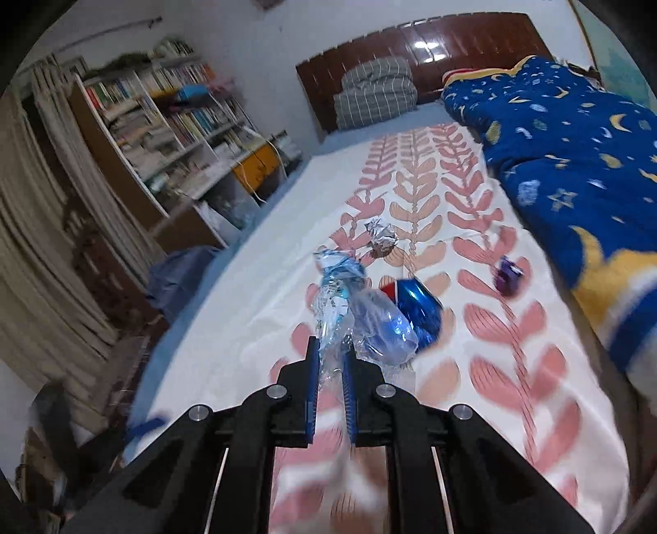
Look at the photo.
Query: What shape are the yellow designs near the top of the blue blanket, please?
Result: Several of them are shaped like crescent moons.
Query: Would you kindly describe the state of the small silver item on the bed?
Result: It is crumpled up.
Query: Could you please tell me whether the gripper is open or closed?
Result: Slightly open
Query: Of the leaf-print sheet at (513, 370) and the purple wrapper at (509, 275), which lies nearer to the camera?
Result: The leaf-print sheet
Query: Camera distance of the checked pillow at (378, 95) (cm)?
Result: 99.7 cm
